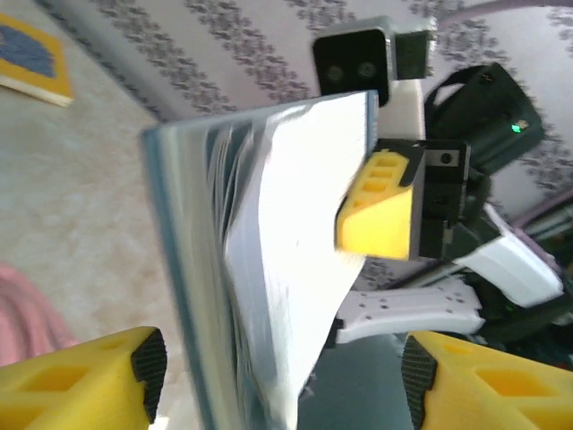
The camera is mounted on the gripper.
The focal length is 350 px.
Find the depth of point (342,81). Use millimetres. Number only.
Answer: 197
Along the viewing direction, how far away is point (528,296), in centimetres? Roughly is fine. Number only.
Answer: 41
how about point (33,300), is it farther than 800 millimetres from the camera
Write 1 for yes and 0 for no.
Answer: 0
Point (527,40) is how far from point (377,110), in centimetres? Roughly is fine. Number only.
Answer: 52
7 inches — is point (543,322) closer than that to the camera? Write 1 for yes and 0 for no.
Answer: 0
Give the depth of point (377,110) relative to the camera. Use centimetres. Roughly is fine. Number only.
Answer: 19
